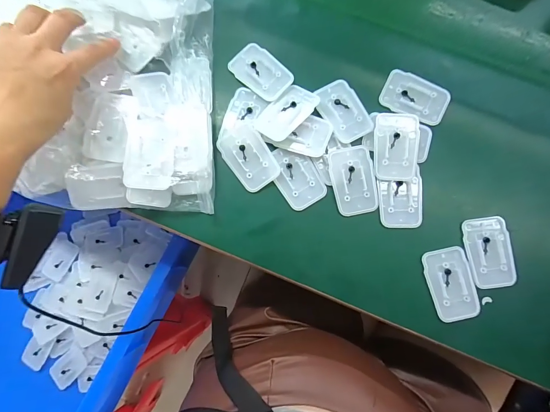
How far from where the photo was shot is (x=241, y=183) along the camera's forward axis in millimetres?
323

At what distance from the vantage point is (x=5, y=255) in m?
0.24

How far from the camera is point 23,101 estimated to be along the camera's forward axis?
0.23 metres

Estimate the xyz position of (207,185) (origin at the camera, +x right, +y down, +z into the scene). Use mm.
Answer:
(-68, -20, 303)

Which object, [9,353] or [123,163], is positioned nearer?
[123,163]

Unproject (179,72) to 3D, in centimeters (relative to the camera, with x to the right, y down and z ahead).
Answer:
(-10.3, -14.4, 32.8)

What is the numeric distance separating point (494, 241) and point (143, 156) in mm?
362

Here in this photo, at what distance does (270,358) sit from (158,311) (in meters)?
0.26

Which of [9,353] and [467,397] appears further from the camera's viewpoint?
[9,353]

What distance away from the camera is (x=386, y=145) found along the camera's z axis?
314 mm

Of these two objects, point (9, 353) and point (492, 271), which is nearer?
point (492, 271)

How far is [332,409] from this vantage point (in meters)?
0.30

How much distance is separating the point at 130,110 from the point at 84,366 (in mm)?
453

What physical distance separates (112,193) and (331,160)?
229 millimetres

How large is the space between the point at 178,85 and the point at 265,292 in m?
0.38

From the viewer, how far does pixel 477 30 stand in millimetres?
340

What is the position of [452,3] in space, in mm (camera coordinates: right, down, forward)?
(210, -239, 359)

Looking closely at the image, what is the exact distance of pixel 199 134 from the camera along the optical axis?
314 millimetres

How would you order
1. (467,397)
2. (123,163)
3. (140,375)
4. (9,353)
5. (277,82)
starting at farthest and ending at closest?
(140,375), (9,353), (467,397), (277,82), (123,163)

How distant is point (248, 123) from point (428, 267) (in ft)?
0.78

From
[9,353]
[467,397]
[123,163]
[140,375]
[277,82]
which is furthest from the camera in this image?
[140,375]

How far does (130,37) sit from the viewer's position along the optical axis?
1.043 feet

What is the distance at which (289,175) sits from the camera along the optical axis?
1.056 feet
